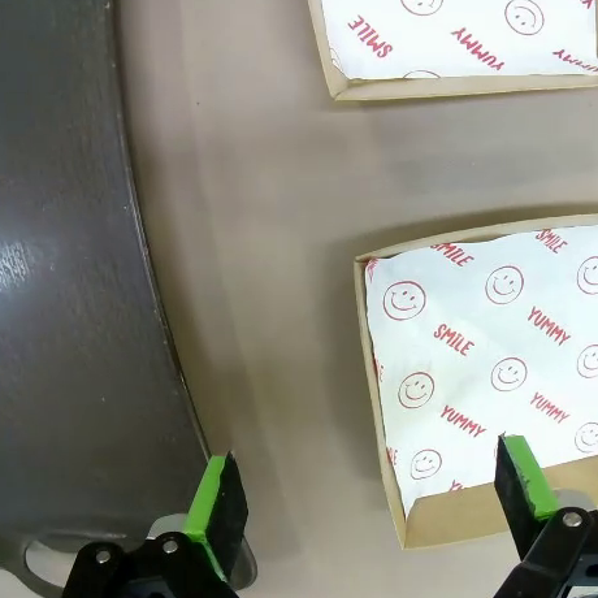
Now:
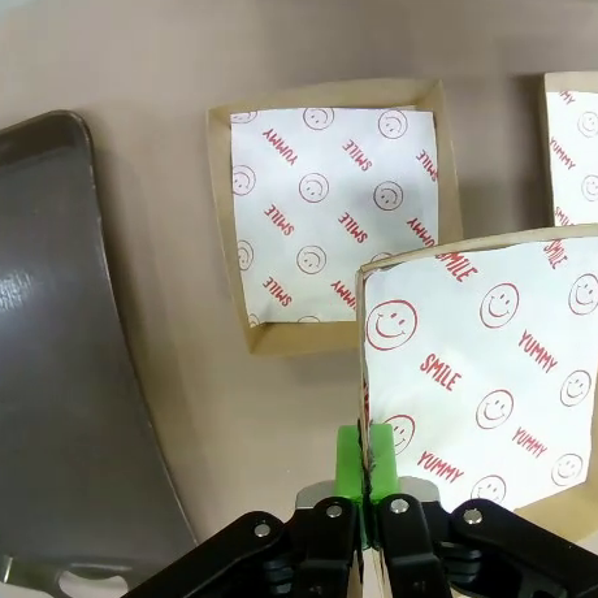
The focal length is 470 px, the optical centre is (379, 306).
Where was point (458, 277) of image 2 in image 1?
moved
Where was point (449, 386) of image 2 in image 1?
moved
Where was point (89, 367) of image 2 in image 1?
[61, 185]
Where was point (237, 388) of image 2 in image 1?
[297, 197]
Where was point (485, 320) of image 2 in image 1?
moved
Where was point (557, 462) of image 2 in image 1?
moved
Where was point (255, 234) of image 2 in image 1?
out of view
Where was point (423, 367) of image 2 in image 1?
moved
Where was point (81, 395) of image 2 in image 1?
[45, 237]
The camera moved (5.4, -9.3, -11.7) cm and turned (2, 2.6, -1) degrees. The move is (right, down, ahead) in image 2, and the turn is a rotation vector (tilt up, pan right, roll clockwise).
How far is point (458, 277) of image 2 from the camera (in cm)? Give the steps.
In image 1: it moved, so can't triangulate
Estimated depth ≈ 14.3 cm
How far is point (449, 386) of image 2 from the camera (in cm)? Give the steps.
In image 1: it moved, so can't triangulate
Estimated depth ≈ 15.2 cm
